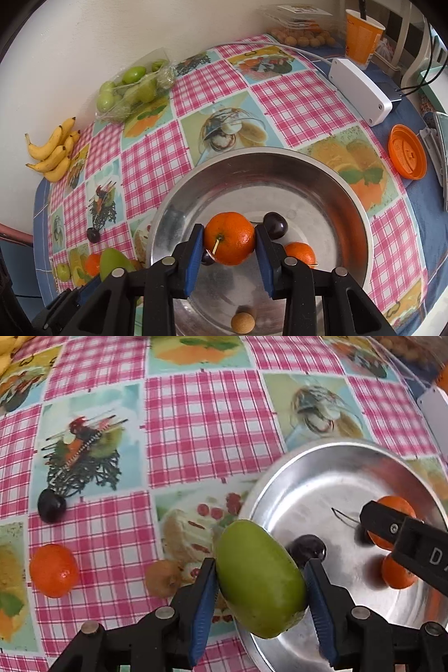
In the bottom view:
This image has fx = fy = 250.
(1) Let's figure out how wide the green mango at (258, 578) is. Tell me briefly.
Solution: About 1.3 in, judging by the image.
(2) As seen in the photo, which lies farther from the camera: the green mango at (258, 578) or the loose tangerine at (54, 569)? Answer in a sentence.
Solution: The loose tangerine is farther.
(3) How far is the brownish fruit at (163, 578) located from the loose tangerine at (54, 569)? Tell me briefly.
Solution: Just about 3.2 in.
